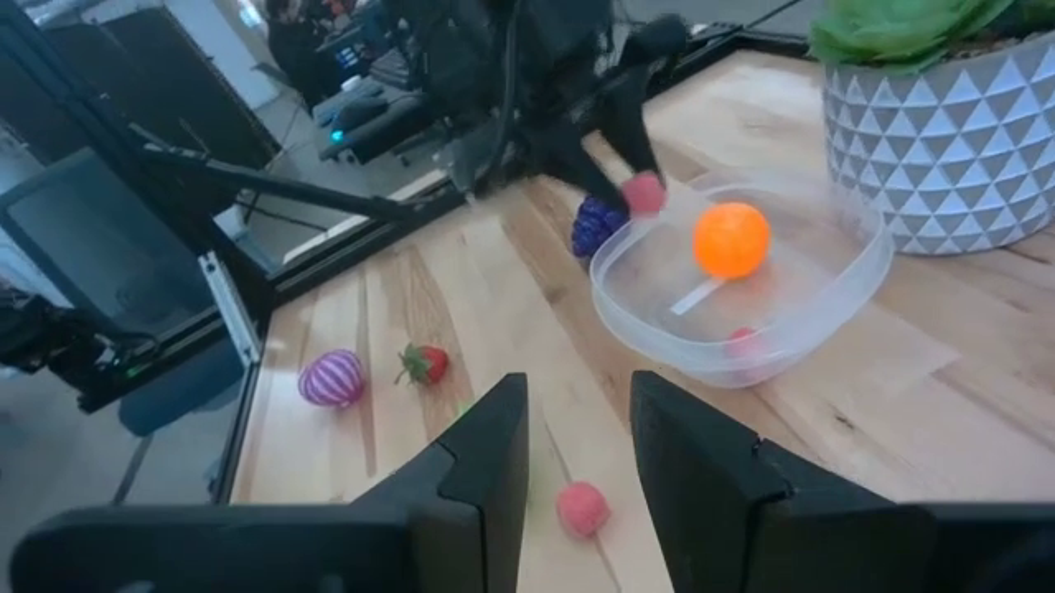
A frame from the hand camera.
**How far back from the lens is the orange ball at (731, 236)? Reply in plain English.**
Depth: 36.6 centimetres.

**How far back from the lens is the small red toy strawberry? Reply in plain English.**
Depth: 44.6 centimetres.

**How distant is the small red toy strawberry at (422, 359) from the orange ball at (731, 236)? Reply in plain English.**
It comes to 25.8 centimetres.

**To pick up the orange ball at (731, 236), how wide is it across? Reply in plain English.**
My estimate is 5.1 centimetres.

